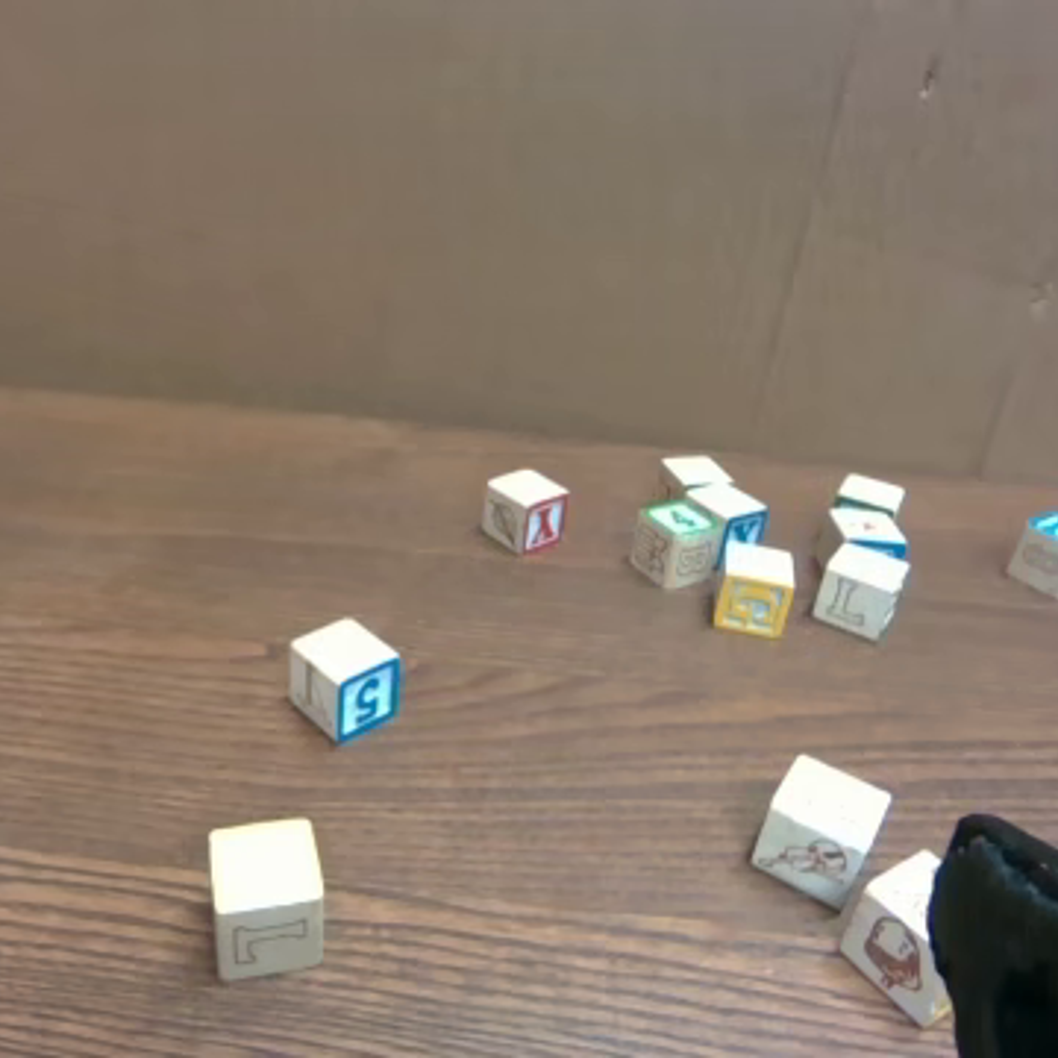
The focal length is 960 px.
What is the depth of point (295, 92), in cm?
56.2
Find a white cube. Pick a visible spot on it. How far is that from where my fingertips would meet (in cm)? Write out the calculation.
Where the fingertips would meet: at (411, 869), depth ≈ 9.5 cm
White cube: at (865, 577), depth ≈ 43.2 cm
Forward = object depth - fingertip depth = 43.2 - 9.5 = 33.7 cm
Right of the fingertips ≈ 20.3 cm
Down from the fingertips ≈ -1.3 cm
Straight-line distance = sqrt(forward^2 + right^2 + down^2) = sqrt(33.7^2 + 20.3^2 + (-1.3)^2) = 39.4 cm
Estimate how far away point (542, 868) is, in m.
0.312
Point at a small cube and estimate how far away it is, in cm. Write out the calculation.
Position in the image: (824, 818)
Opposite edges: (794, 885), (845, 773)
Apparent span = sqrt((845 - 794)^2 + (885 - 773)^2) = 123 px
Real span ≈ 4.0 cm
Depth = focal length * real span / apparent span = 960 * 4.0 / 123 = 31.2 cm
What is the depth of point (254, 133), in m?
0.576
